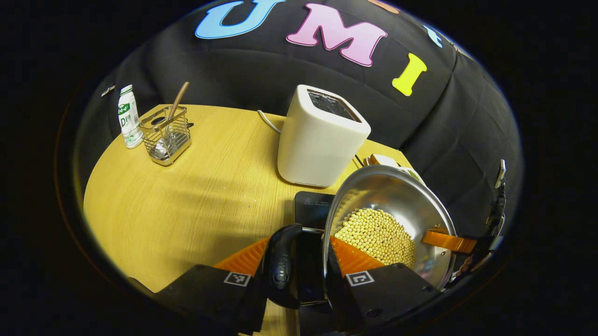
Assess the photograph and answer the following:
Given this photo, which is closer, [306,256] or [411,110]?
[306,256]

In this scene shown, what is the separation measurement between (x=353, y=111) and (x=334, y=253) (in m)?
0.265

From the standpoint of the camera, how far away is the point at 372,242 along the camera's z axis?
0.571ft

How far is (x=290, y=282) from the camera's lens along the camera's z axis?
0.072m

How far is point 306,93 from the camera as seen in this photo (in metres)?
0.235

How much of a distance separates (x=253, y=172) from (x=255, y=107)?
0.408m

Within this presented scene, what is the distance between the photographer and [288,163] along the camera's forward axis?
0.858ft

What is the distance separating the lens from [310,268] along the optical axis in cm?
12.2

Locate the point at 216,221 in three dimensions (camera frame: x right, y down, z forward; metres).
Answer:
(-0.130, 0.091, 0.196)

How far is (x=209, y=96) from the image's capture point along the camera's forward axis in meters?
0.464

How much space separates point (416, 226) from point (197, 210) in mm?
395

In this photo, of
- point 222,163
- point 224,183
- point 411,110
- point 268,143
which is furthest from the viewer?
point 411,110

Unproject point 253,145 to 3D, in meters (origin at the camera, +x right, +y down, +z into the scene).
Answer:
(-0.110, -0.070, 0.352)

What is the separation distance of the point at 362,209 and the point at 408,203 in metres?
0.100

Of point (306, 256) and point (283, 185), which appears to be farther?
point (283, 185)

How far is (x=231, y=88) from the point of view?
0.466 meters

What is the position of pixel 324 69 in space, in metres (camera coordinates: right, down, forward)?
(0.102, -0.451, 0.451)

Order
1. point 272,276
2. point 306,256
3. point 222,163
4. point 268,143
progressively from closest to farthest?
point 272,276
point 306,256
point 222,163
point 268,143

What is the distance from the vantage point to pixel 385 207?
0.230m

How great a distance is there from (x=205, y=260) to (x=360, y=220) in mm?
241

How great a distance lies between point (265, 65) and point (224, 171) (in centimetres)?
47.6

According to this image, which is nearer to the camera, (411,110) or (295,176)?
(295,176)

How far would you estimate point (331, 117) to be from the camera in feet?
0.598
